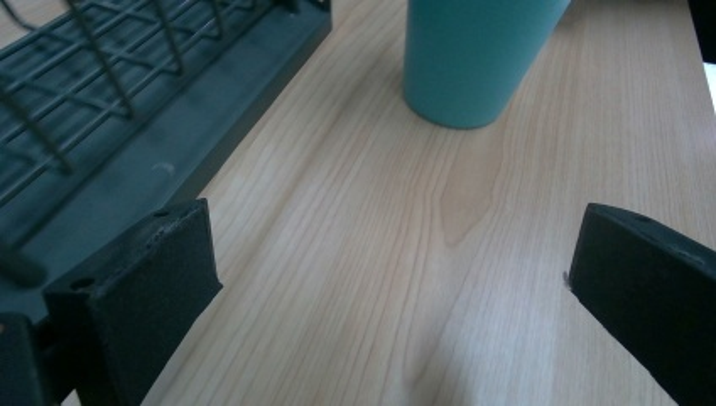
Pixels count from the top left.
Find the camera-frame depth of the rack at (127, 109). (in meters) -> 0.155m.
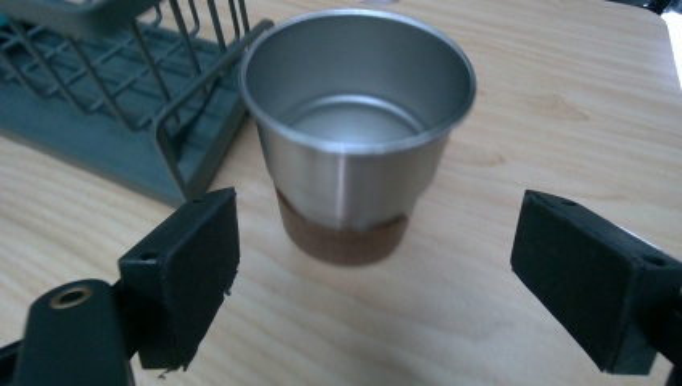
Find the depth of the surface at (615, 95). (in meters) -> 0.241m.
